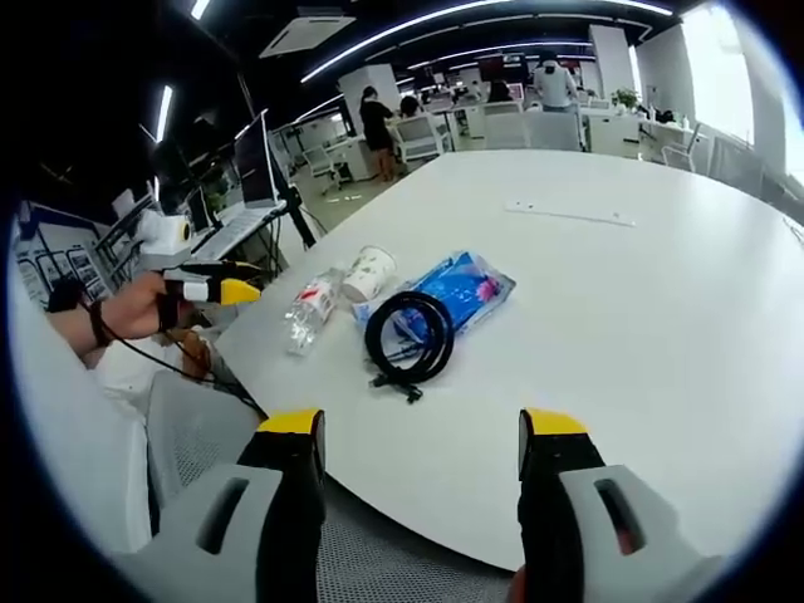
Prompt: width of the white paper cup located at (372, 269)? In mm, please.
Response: 58

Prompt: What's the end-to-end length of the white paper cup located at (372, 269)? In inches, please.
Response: 3.7

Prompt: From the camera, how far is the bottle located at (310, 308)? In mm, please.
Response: 385

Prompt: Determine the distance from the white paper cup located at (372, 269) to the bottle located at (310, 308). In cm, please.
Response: 11.3

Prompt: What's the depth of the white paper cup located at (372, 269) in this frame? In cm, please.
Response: 40.4

